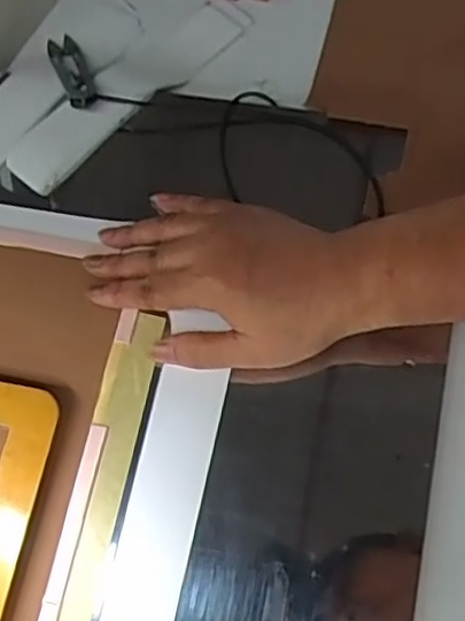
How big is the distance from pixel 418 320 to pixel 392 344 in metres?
0.044

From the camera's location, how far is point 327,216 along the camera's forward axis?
20.93 inches

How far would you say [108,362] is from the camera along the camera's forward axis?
426 millimetres

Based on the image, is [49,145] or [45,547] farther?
[49,145]

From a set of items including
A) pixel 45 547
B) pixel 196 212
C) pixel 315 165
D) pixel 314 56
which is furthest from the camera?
pixel 314 56

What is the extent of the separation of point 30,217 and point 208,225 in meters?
0.129

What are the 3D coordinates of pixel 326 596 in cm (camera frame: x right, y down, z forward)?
(5.1, 15.3, 37.0)

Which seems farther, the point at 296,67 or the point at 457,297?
the point at 296,67

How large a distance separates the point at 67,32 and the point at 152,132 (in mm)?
118

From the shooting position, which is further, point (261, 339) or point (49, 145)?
point (49, 145)

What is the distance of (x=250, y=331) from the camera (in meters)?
0.401

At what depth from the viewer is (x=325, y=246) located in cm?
40.8

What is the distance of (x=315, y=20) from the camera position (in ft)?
1.876

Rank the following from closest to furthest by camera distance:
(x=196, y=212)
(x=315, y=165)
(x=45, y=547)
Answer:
(x=45, y=547), (x=196, y=212), (x=315, y=165)

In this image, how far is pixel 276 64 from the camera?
554mm

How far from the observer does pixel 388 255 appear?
1.282ft

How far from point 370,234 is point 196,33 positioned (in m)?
0.245

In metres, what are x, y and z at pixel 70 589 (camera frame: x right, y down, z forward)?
(-0.088, 0.152, 0.375)

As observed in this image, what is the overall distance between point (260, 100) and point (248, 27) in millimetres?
81

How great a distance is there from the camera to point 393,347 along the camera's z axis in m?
0.443

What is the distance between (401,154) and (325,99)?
62 mm

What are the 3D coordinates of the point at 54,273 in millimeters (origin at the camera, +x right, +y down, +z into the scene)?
(-112, -23, 454)

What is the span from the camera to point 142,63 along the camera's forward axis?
1.744 feet
